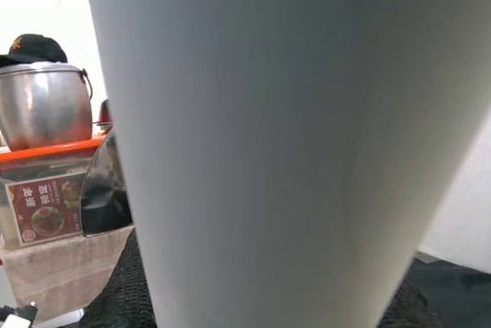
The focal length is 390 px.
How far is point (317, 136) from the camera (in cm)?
4.3
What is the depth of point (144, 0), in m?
0.04
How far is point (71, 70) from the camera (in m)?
1.09
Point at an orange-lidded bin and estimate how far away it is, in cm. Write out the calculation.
Position in the image: (34, 185)
Opposite edges: (36, 148), (52, 240)
Size in the image = sqrt((52 - 36)**2 + (240 - 148)**2) = 93 px
Physical size ~ 25.4 cm
Distance from the camera = focal length * physical size / size in the image = 390 * 25.4 / 93 = 106.5 cm
